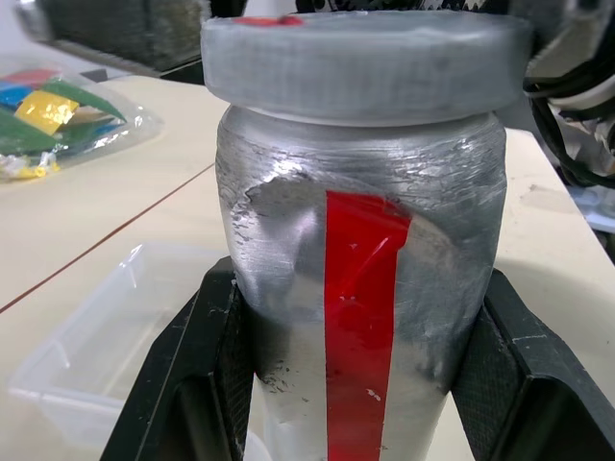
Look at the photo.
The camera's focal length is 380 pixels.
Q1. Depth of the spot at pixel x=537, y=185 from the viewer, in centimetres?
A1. It's 42.5 centimetres away.

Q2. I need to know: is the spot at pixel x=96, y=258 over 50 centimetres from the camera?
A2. No

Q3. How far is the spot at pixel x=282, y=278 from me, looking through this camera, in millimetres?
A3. The depth is 63 millimetres.

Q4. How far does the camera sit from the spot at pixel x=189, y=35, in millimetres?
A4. That's 65 millimetres.

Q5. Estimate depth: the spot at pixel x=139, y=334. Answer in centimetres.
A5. Depth: 20.5 centimetres.

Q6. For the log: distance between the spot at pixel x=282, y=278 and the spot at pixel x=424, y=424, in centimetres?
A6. Somewhere around 4.7 centimetres.

